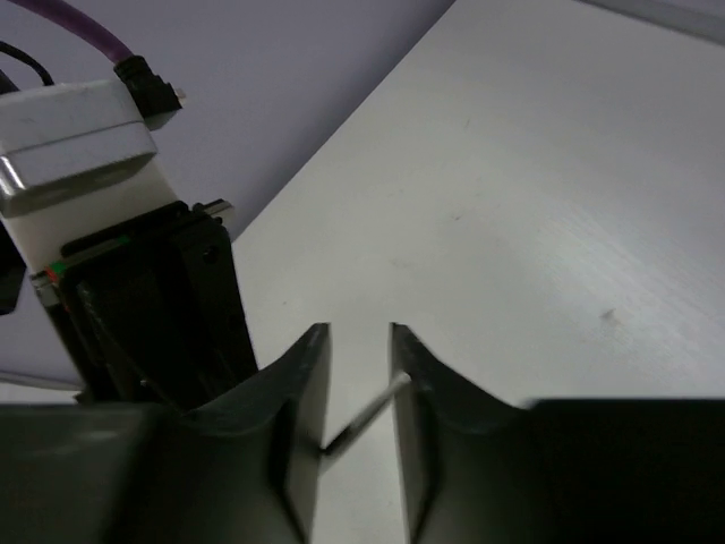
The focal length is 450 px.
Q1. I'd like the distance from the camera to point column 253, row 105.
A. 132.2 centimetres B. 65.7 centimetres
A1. B

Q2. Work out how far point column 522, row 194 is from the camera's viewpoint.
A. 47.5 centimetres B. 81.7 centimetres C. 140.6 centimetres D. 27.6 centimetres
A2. A

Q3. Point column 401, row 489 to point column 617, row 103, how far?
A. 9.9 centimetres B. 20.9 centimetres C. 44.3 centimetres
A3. C

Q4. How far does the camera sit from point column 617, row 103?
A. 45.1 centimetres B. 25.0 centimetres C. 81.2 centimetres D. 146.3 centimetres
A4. A

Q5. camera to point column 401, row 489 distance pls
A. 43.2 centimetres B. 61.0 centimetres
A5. A

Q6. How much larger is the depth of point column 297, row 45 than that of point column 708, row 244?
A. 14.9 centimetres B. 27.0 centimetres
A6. B

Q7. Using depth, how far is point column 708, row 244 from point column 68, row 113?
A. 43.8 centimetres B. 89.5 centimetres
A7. A

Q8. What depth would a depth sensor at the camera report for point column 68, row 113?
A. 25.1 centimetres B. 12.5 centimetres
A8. B

